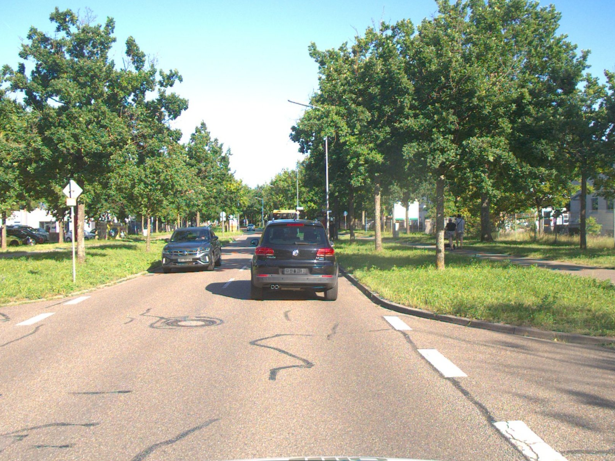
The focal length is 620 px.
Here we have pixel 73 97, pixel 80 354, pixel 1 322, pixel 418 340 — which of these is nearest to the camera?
pixel 80 354

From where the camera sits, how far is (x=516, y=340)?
8748 mm

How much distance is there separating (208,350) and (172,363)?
88 centimetres

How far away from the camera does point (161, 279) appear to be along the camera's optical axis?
19.5 metres

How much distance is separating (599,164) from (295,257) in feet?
62.6

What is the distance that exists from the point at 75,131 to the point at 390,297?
14.4 metres

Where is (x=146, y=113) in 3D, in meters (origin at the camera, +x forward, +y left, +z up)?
(24.74, 6.43, 4.46)

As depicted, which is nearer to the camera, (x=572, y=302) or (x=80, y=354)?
(x=80, y=354)

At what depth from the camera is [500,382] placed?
6.26 m

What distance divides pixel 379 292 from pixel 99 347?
7.20 metres

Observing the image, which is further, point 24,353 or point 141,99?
point 141,99

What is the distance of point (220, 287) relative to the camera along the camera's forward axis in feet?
52.2

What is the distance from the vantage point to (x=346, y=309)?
11609 mm

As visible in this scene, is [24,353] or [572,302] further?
[572,302]

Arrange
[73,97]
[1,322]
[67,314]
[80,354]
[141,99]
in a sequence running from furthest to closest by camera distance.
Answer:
[141,99] > [73,97] > [67,314] > [1,322] > [80,354]

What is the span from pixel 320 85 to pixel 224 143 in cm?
4675

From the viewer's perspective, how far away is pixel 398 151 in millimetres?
18681

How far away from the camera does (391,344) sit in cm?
822

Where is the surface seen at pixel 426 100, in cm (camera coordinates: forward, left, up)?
(1704, -328, 341)

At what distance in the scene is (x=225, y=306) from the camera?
469 inches

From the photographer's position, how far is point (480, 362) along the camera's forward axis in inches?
281

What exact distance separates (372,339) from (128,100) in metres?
18.6

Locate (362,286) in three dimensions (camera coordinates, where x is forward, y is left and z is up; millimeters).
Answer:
(16129, -1421, -1386)
